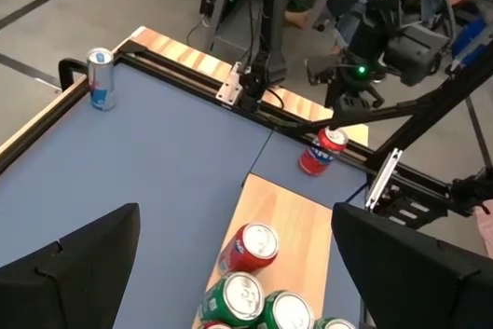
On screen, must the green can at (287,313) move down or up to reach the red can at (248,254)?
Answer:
up
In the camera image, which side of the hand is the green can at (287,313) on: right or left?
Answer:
right
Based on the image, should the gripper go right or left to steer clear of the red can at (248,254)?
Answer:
left
